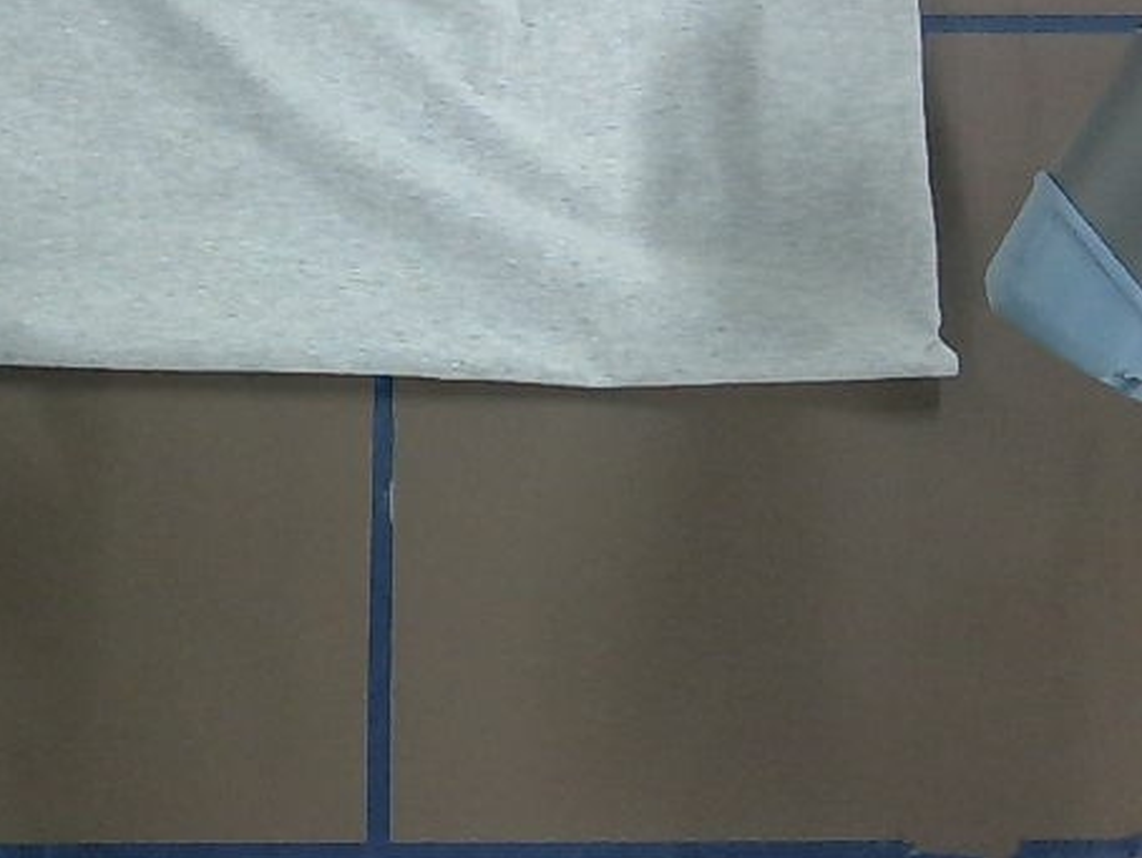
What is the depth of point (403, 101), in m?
0.881
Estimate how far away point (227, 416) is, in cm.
82.6
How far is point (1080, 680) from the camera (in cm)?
78.8
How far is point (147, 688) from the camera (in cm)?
78.3
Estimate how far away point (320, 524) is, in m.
0.809
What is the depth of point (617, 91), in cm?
88.2
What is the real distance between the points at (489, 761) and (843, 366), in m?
0.243
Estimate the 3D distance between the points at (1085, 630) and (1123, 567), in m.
0.035
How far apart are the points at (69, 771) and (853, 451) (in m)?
0.383
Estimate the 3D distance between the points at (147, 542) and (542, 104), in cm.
28.7
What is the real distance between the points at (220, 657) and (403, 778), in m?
0.098
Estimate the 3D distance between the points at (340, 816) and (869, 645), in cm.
24.7
